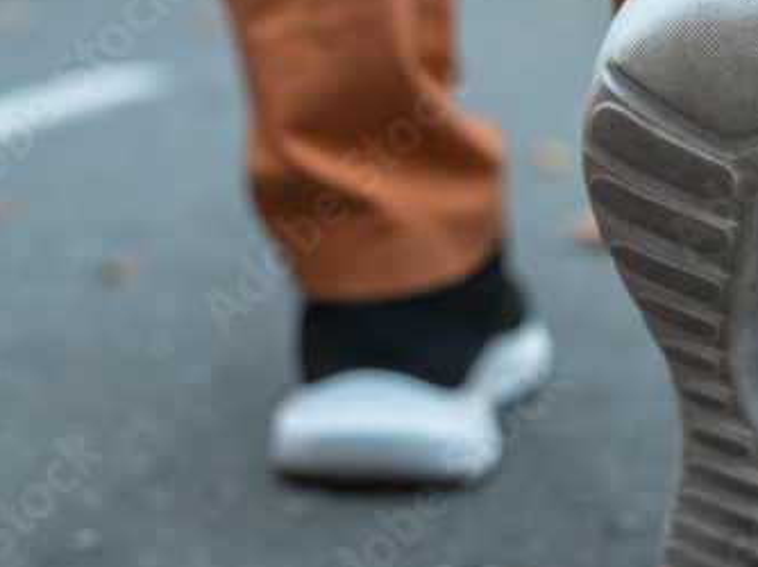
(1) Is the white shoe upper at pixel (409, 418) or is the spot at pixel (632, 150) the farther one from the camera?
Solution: I'd go with the white shoe upper at pixel (409, 418).
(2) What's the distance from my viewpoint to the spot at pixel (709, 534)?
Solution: Maybe 932 millimeters.
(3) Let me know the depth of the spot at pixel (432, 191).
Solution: About 1143 millimeters from the camera.
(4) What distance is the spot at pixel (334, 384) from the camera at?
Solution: Estimated at 1145 millimeters.
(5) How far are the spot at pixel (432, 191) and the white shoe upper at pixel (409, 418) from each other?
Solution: They're about 98 millimeters apart.
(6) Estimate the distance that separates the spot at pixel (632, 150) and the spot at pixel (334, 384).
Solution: I get 304 millimeters.
